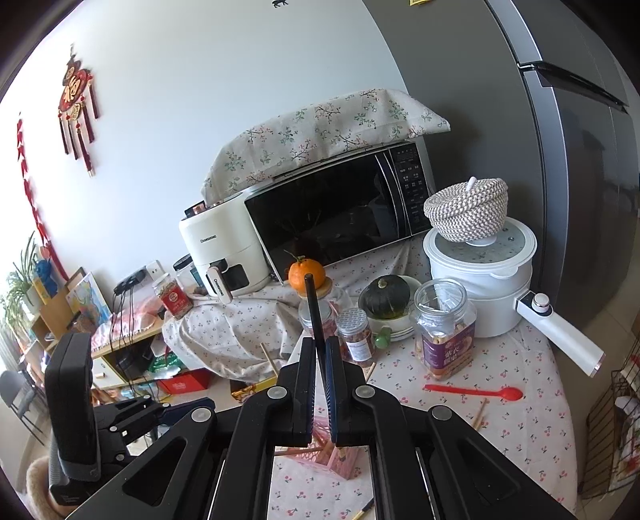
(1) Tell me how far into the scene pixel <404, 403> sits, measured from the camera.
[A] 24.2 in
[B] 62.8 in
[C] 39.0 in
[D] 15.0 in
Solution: D
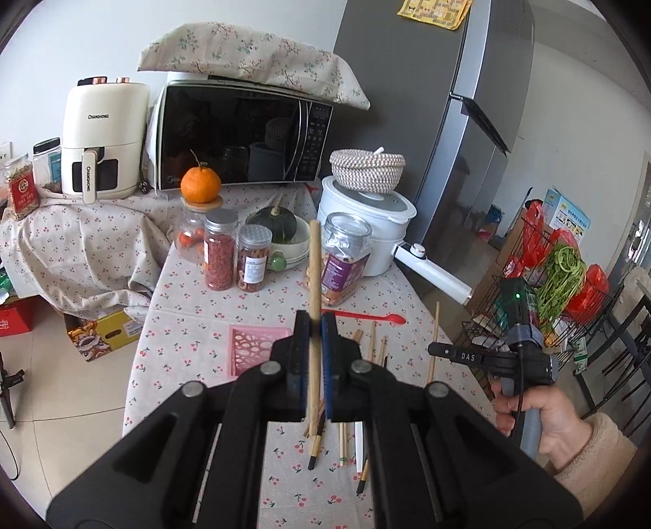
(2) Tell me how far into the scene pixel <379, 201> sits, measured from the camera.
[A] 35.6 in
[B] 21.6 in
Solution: B
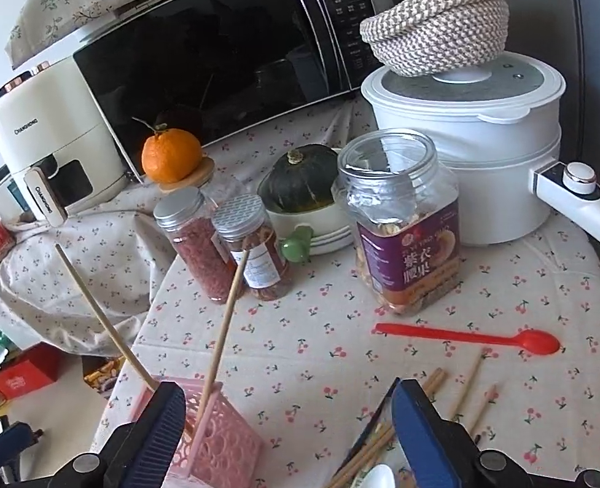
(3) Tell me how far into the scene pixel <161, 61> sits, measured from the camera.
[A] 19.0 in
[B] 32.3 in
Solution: A
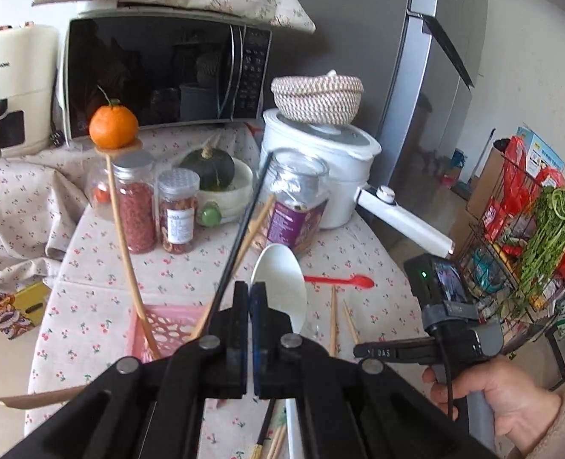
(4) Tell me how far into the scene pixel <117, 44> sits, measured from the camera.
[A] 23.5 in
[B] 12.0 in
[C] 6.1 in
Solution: B
